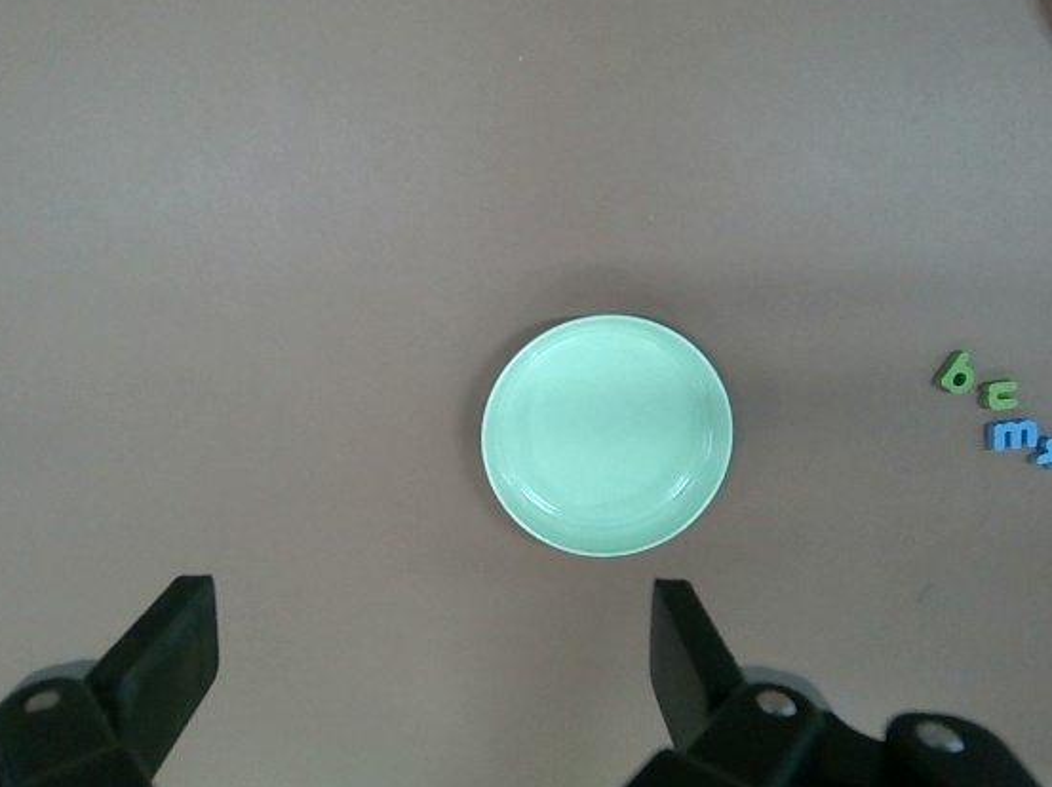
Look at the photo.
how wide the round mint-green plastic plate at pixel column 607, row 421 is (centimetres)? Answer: about 19.9 cm
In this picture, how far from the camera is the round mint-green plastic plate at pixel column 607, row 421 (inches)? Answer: about 23.9 in
